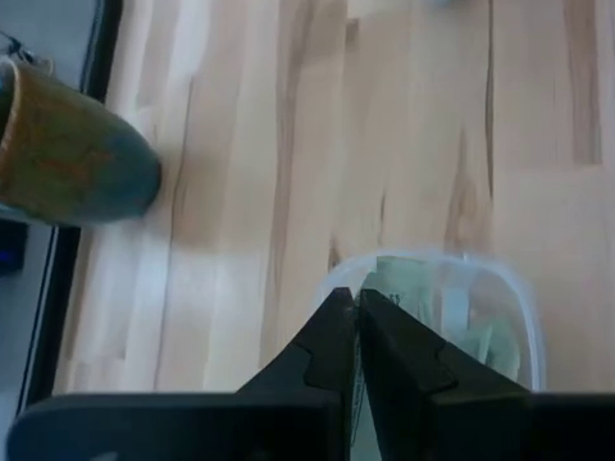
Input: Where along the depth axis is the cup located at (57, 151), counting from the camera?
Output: 9.9 in
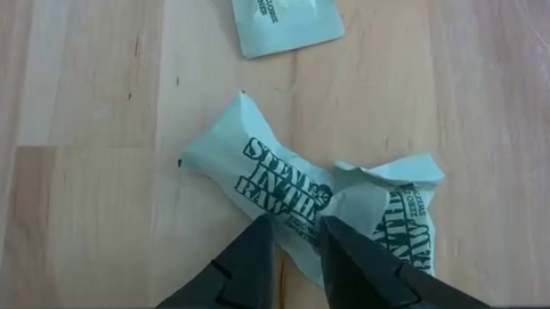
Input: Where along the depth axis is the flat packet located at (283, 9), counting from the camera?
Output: 4.8 in
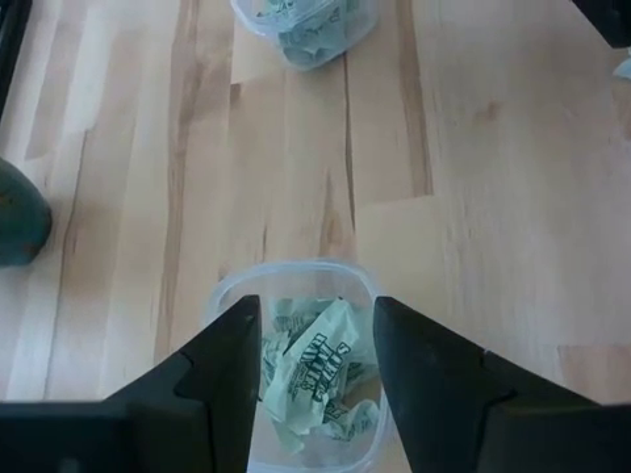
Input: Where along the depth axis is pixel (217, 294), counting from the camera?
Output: 10.0 in
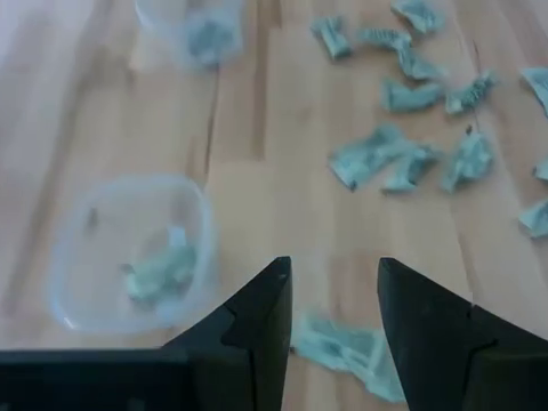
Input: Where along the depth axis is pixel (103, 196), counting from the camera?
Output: 11.2 in
